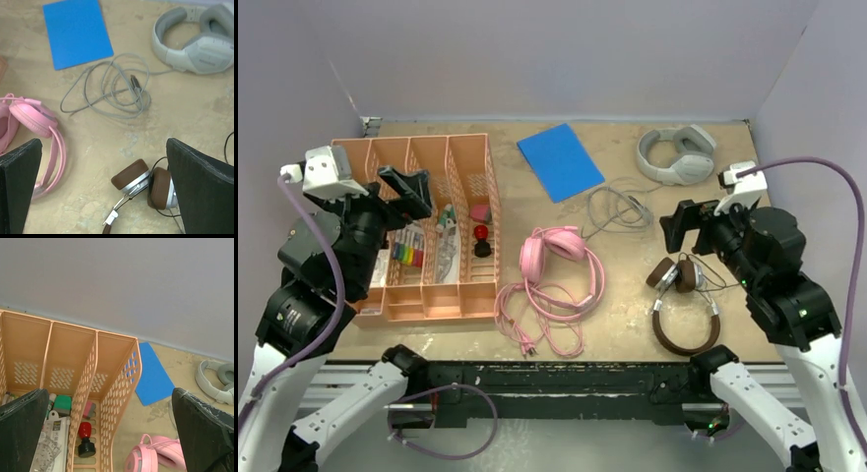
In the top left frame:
**The brown earcups seen at (144,182): nearer than 10 centimeters to the end effector's fingertips? Reply YES or NO.**
NO

